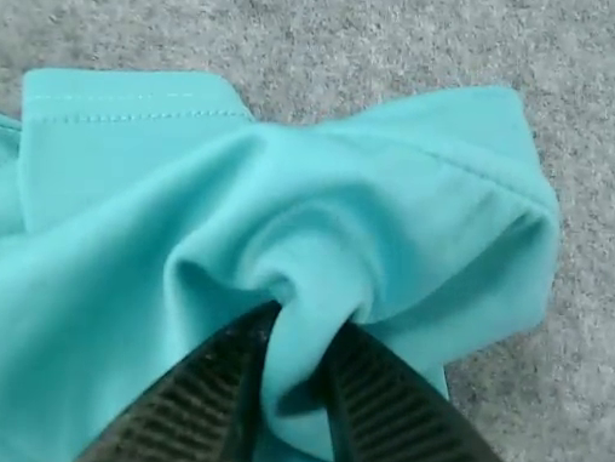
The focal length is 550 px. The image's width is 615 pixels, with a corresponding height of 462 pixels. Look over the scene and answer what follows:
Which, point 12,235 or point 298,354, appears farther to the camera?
point 12,235

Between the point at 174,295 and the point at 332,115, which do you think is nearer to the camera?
the point at 174,295

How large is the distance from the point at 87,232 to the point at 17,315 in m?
0.02

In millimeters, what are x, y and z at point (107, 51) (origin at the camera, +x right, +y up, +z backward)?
(-62, 55, -175)

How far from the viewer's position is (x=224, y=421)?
95 millimetres

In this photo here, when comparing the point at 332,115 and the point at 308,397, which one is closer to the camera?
the point at 308,397

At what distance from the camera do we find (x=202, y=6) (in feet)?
0.60

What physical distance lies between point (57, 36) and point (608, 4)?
0.19 meters

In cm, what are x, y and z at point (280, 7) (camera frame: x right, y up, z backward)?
(-0.9, 7.4, -18.6)

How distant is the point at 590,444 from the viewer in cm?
16.6

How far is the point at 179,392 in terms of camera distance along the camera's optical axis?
0.330 ft

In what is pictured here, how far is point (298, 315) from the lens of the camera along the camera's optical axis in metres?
0.12

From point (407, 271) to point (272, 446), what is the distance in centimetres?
5.2

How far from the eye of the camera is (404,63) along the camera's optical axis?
0.19 meters

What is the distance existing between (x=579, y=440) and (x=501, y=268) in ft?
0.24

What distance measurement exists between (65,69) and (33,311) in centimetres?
6.8

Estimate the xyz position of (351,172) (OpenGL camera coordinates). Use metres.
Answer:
(0.010, 0.013, -0.123)

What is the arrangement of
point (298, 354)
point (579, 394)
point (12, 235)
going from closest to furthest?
1. point (298, 354)
2. point (12, 235)
3. point (579, 394)

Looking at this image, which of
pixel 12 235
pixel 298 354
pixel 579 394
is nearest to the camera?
pixel 298 354

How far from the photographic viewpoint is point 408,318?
13.6cm

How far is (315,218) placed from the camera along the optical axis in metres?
0.12

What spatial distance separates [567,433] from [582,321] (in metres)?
0.04

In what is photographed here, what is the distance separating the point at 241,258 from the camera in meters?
0.13
